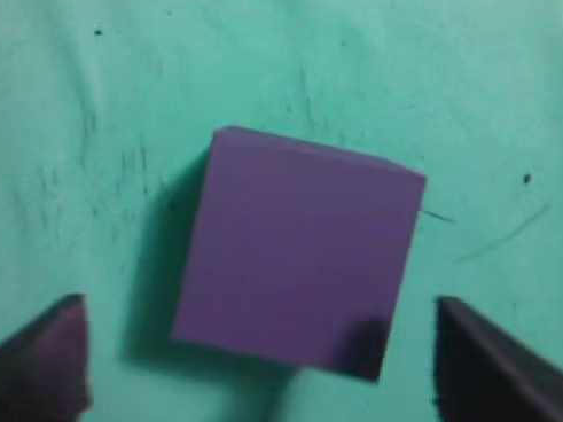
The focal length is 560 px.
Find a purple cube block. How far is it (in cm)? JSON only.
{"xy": [303, 232], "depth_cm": 14.1}
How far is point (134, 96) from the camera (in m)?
0.19
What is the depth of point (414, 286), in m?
0.20
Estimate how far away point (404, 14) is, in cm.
19.0
